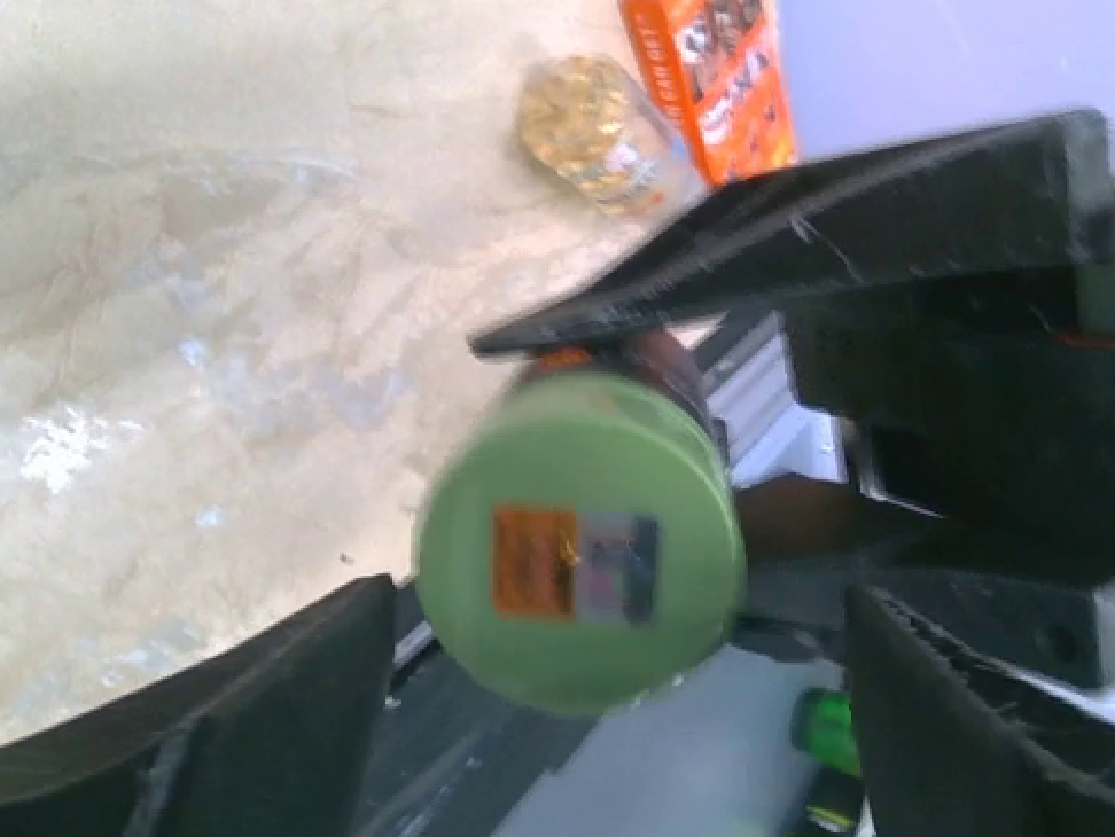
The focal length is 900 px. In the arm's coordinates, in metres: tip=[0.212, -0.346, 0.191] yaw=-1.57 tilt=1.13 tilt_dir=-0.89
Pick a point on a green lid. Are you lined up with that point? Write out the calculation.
Green lid: pixel (581, 562)
Going straight down, the gripper lands at: (614, 592)
Gap right in the image ≈ -0.013 m
Gap up in the image ≈ 0.010 m
Image right, in the arm's axes = (cos(yaw), sin(yaw)) = (cos(-1.57), sin(-1.57)) = (0.001, -1.000)
Image up, in the arm's axes = (-sin(yaw), cos(yaw)) = (1.000, 0.001)
Move = gap right × image right + gap up × image up = -0.013 × (0.001, -1.000) + 0.010 × (1.000, 0.001) = (0.010, 0.013) m
Goal = tip + move = (0.212, -0.346) + (0.010, 0.013) = (0.222, -0.333) m
Distance to move = √(0.010² + 0.013²) = 0.016 m
Lined up (within 0.02 m)? 0.016 < 0.02, so yes
